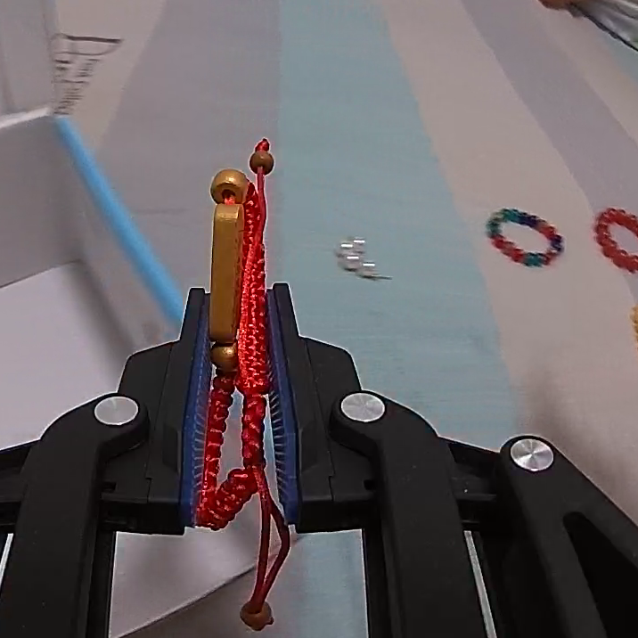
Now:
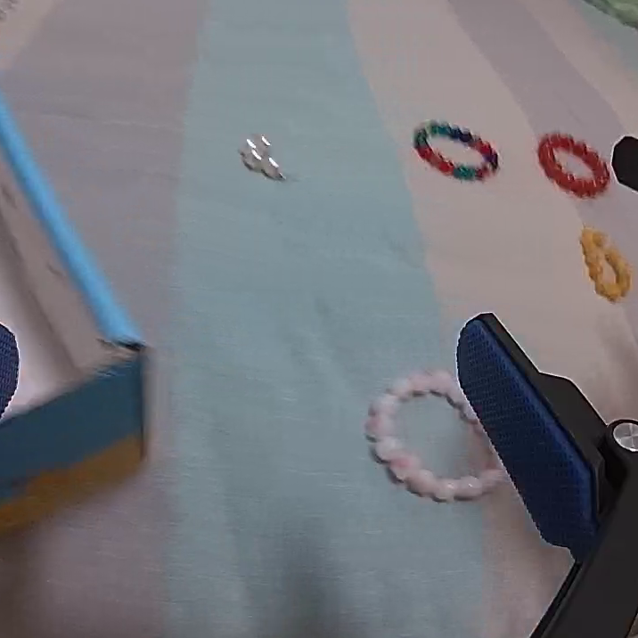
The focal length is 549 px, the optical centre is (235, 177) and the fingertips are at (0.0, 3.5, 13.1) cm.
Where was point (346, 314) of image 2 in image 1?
[438, 406]
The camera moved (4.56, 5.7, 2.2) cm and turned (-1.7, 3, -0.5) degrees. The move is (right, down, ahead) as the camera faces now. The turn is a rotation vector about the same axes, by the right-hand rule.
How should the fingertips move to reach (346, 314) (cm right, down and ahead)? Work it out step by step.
In image 1: (438, 406)
Lens distortion: too large to triangulate
Estimated depth ~ 27.7 cm
Right of the camera ~ 5.8 cm
Down from the camera ~ 7.1 cm
From the fingertips = (right, down, depth) - fingertips = (5.8, 7.1, 27.7) - (0.0, 3.5, 13.1) = (5.8, 3.6, 14.6) cm
Would the fingertips close on that exact spot? no
